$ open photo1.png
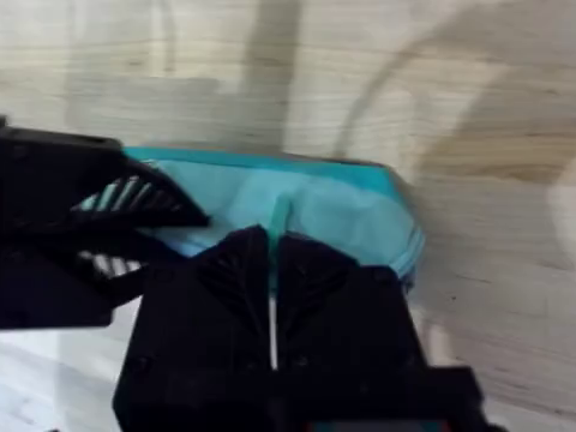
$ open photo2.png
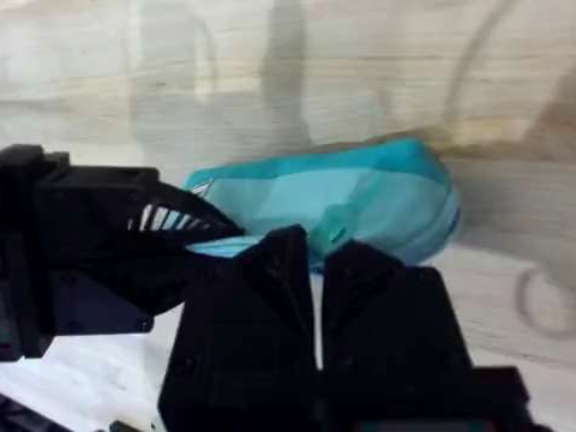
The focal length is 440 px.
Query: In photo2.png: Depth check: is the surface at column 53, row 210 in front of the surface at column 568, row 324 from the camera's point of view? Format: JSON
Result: {"result": true}
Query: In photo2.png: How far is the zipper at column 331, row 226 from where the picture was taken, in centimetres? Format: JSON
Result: {"result_cm": 20.6}
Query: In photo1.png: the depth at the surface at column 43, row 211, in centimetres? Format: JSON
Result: {"result_cm": 17.8}
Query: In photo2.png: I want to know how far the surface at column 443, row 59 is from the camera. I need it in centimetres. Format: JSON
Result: {"result_cm": 25.9}
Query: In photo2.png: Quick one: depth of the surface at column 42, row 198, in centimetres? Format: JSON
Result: {"result_cm": 22.5}
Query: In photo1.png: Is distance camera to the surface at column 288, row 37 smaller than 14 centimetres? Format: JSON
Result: {"result": false}
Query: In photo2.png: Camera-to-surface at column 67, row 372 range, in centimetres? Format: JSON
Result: {"result_cm": 64.3}
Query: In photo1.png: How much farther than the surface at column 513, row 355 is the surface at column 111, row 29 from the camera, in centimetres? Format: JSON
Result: {"result_cm": 4.5}
